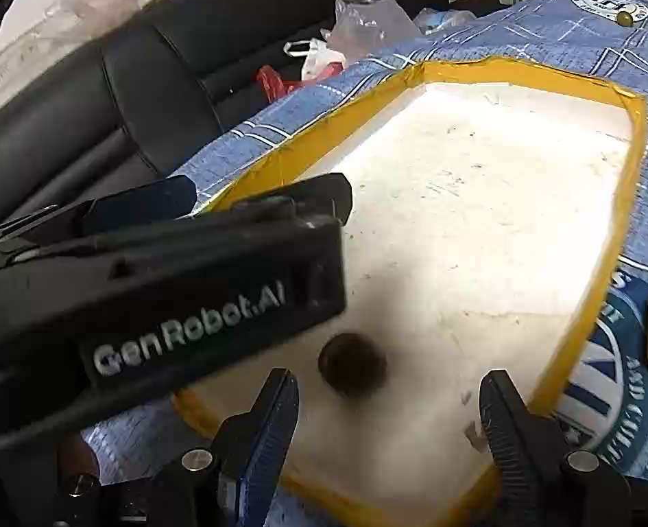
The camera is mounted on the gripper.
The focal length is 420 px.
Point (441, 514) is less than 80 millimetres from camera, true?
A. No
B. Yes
A.

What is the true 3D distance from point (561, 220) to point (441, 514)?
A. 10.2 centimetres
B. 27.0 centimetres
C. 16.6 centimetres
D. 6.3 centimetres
C.

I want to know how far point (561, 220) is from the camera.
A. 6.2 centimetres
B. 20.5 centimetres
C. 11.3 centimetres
B.

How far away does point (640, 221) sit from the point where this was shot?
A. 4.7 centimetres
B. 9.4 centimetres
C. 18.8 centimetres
C.

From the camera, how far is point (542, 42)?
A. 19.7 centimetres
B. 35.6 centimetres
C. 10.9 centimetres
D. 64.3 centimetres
B.

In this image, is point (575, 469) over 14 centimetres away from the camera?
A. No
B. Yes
A.

